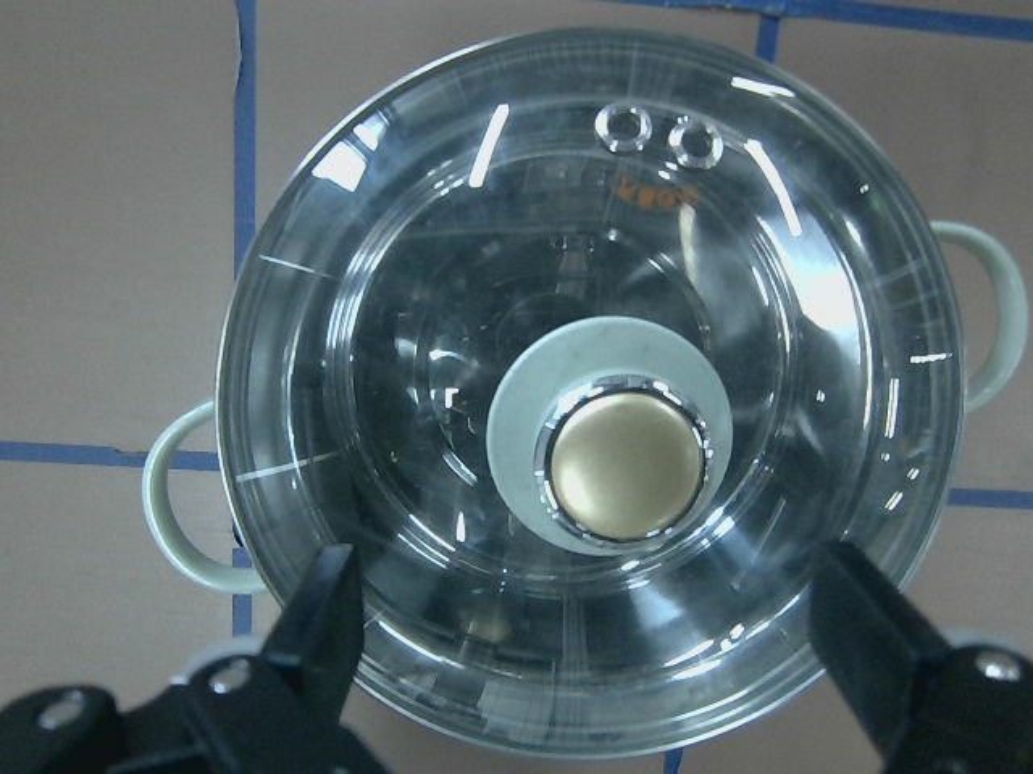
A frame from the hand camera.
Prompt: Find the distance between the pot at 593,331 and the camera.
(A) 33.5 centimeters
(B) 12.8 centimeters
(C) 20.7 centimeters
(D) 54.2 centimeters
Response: (C) 20.7 centimeters

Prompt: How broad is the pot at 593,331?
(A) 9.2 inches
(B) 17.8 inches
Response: (A) 9.2 inches

